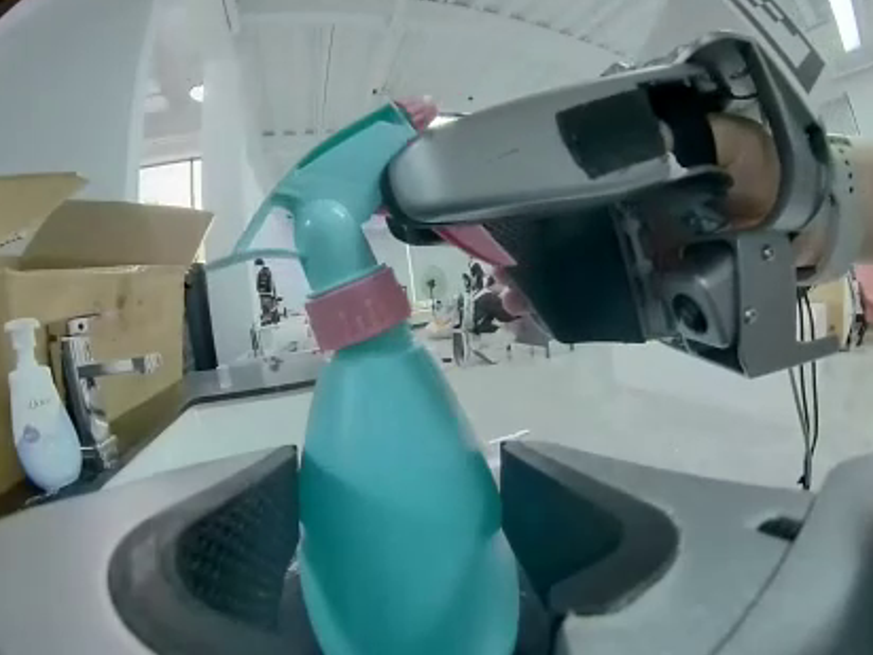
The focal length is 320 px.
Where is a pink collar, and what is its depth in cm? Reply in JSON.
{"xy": [359, 312], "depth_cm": 10.2}
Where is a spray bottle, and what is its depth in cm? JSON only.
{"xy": [403, 539], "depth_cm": 8.5}
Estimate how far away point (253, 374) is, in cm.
69.1
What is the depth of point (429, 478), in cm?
9.2
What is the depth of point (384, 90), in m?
2.629
